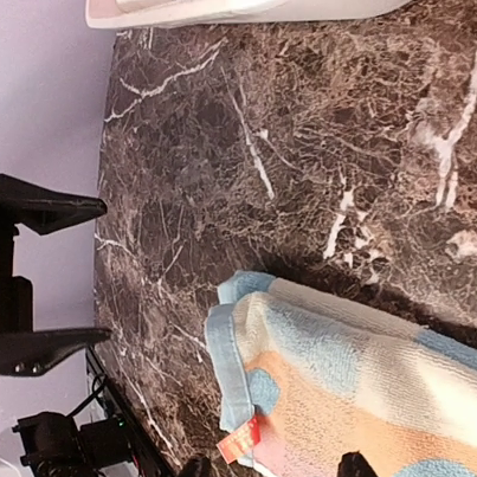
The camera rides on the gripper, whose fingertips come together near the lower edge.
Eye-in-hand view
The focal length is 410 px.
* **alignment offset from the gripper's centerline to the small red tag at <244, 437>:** 2.0 cm left; 11.5 cm down.
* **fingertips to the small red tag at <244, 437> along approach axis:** 10.9 cm.
